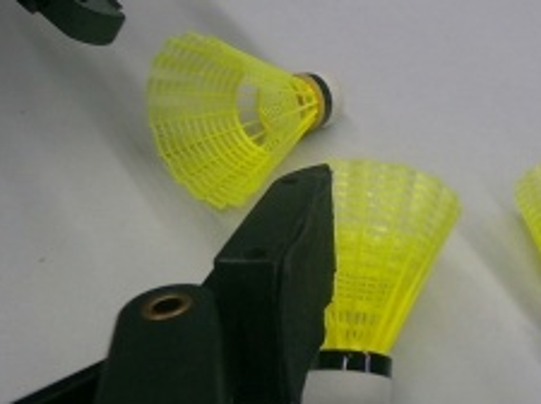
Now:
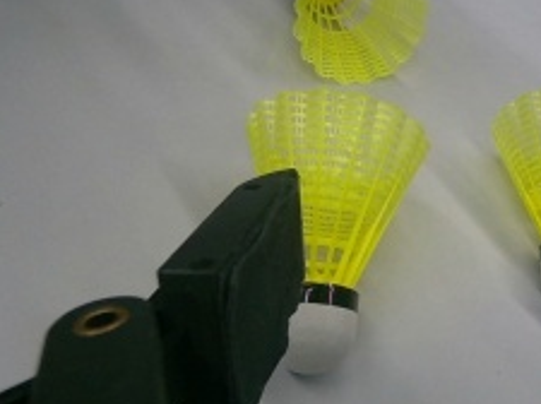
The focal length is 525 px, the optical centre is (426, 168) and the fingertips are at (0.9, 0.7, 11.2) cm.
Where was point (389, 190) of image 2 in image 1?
[423, 258]
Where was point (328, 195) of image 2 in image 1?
[367, 263]
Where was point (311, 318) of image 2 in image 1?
[348, 386]
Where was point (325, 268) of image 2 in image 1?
[363, 333]
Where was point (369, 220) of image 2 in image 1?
[404, 286]
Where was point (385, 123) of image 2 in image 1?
[423, 193]
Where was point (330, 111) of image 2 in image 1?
[372, 181]
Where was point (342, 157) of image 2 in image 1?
[382, 226]
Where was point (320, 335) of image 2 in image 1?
[356, 402]
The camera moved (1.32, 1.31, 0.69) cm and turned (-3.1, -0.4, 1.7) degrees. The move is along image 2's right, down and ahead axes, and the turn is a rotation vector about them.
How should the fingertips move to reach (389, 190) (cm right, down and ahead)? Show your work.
In image 1: (423, 258)
Lens distortion: small
With the camera's turn undone = (423, 258) rotated by (3.1, 0.4, -1.7) degrees = (429, 229)
Parallax in x = 429 − 389 = 40 px
Pixels from centre = 429 − 426 = 3 px
Depth = (focal length × move right − pixels from centre × move ahead) ÷ parallax = (525 × 1.32 − 3 × 0.69) ÷ 40 = (693 − 2.07) ÷ 40 = 690.93 ÷ 40 = 17.3 cm
Right of the camera = (x − centre x) × depth ÷ focal length = (389 − 426) × 17.3 ÷ 525 = -1.2 cm
Down from the camera = (y − centre y) × depth ÷ focal length = (190 − 168) × 17.3 ÷ 525 = 0.7 cm
From the fingertips = (right, down, depth) − fingertips = (-1.2, 0.7, 17.3) − (0.9, 0.7, 11.2) = (-2.1, 0.0, 6.1) cm
Between the fingers? no
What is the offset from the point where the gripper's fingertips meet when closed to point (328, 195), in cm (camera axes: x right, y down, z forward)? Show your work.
In image 1: (367, 263)
Lens distortion: small
With the camera's turn undone = (367, 263) rotated by (3.1, 0.4, -1.7) degrees = (374, 235)
Parallax in x = 374 − 328 = 46 px
Pixels from centre = 374 − 426 = -52 px
Depth = (focal length × move right − pixels from centre × move ahead) ÷ parallax = (525 × 1.32 − (-52) × 0.69) ÷ 46 = (693 − (-35.88)) ÷ 46 = 728.88 ÷ 46 = 15.8 cm
Right of the camera = (x − centre x) × depth ÷ focal length = (328 − 426) × 15.8 ÷ 525 = -2.9 cm
Down from the camera = (y − centre y) × depth ÷ focal length = (195 − 168) × 15.8 ÷ 525 = 0.8 cm
From the fingertips = (right, down, depth) − fingertips = (-2.9, 0.8, 15.8) − (0.9, 0.7, 11.2) = (-3.8, 0.1, 4.6) cm
Between the fingers? no
